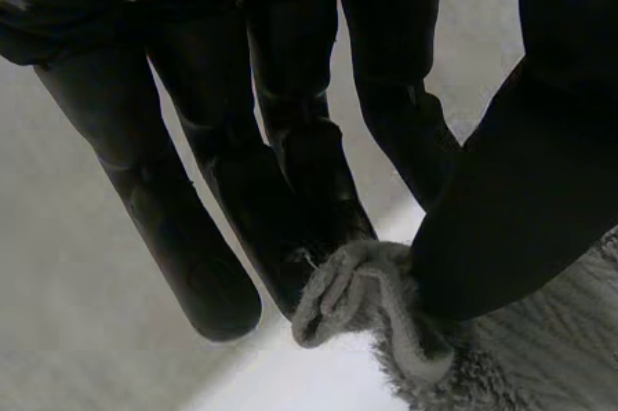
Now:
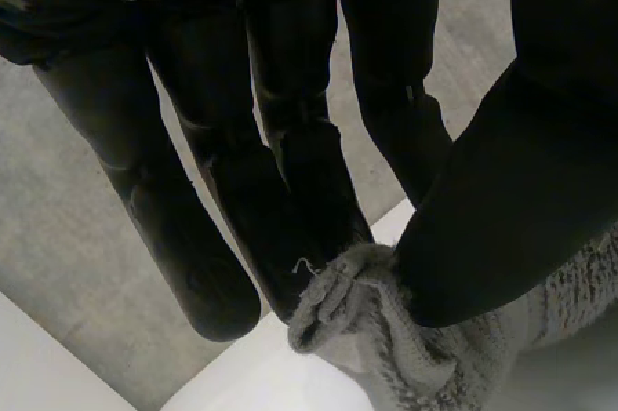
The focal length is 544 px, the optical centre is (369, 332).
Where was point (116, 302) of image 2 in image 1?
[42, 376]
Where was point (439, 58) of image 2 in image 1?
hidden
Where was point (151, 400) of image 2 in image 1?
out of view
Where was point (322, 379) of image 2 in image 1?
out of view
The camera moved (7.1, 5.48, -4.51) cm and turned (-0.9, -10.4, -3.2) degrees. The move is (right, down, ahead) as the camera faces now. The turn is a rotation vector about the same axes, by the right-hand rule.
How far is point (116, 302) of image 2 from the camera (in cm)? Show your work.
In image 1: (42, 376)
Lens distortion: small
With the camera's turn undone = (42, 376) rotated by (0.9, 10.4, 3.2) degrees = (163, 350)
Parallax in y = 350 - 302 = 48 px
Pixels from centre = 350 - 332 = 18 px
Depth = (focal length × move down - pixels from centre × move ahead) / parallax = (544 × 5.48 - 18 × (-4.51)) / 48 = (2981.12 - (-81.18)) / 48 = 3062.3 / 48 = 63.8 cm
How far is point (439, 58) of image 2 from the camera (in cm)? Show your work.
In image 1: hidden, so can't triangulate
Depth ≈ 62.3 cm
